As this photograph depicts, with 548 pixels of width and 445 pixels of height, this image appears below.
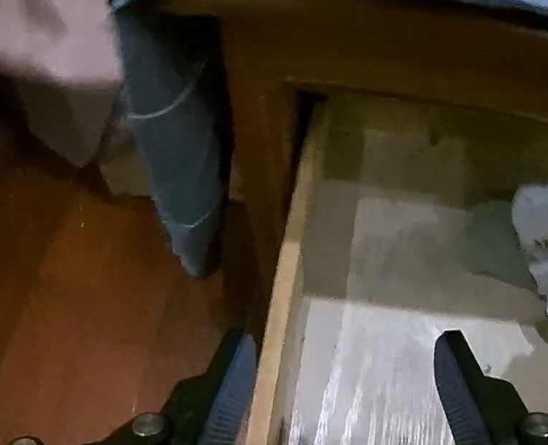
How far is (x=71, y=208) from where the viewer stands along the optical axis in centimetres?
66.5

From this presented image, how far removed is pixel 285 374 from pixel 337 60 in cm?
16.8

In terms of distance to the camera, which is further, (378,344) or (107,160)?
(107,160)

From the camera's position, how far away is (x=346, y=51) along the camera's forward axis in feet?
0.623

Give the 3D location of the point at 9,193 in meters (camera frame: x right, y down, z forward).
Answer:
(-0.480, -0.049, 0.696)

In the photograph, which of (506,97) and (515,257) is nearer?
(506,97)

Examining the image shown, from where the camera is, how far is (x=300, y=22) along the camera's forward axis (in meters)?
0.181

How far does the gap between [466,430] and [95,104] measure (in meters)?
0.531

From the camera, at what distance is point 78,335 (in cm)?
55.1

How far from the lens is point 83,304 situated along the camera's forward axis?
0.575 meters

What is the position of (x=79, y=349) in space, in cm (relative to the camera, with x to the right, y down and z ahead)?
(-26.6, 16.8, 54.0)

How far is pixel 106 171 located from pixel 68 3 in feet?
0.819

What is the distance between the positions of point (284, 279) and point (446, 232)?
15.2 centimetres

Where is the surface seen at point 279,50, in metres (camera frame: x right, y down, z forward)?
(0.001, -0.081, 0.198)

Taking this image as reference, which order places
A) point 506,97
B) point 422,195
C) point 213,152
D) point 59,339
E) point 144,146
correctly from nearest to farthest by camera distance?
point 506,97 < point 144,146 < point 213,152 < point 422,195 < point 59,339

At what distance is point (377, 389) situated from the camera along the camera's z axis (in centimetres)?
26.2

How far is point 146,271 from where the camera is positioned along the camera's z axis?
59.8 cm

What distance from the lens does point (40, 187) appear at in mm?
695

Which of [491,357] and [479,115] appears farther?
[479,115]

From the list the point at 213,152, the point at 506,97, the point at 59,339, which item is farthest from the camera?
the point at 59,339

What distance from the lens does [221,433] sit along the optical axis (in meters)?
0.089

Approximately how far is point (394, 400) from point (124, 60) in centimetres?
24.2

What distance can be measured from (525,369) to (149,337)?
444 millimetres
